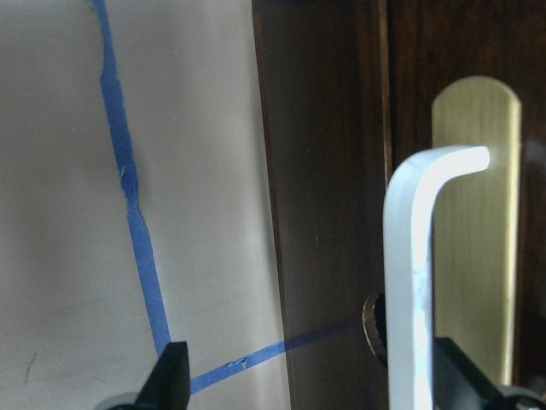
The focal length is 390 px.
* **white handle pixel:** column 417, row 281
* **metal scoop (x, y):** not found
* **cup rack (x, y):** not in the image
